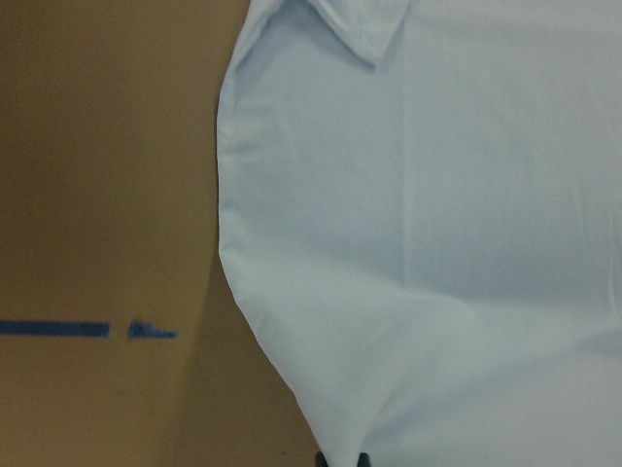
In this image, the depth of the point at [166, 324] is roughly 32.9 centimeters.
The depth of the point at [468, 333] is 35.1 centimeters.
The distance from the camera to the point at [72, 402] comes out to 32.3 centimeters.
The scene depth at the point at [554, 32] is 35.6 centimeters.
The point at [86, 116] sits 31.9 centimeters from the camera.
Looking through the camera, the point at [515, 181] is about 35.6 centimeters away.
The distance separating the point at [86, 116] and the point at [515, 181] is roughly 32.4 centimeters.
